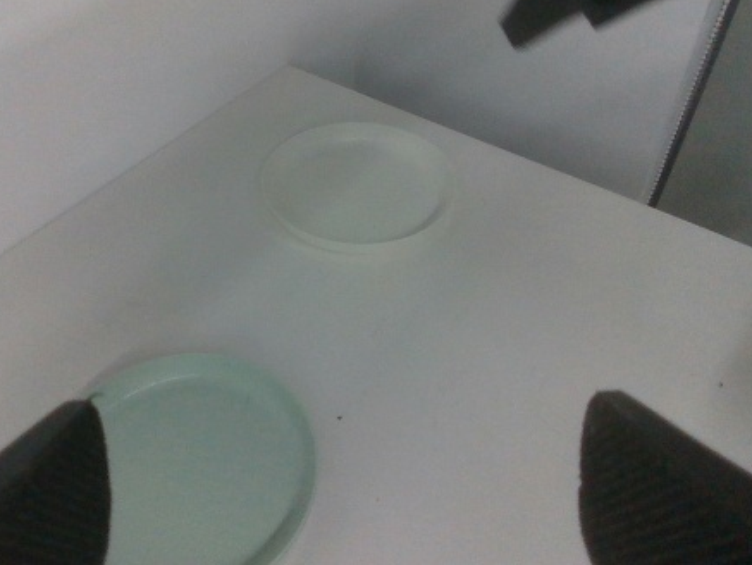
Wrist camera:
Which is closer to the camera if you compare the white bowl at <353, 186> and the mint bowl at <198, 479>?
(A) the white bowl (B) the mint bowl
B

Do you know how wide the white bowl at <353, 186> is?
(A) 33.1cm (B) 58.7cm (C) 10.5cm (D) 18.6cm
D

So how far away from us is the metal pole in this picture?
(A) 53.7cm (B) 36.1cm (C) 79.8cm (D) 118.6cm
C

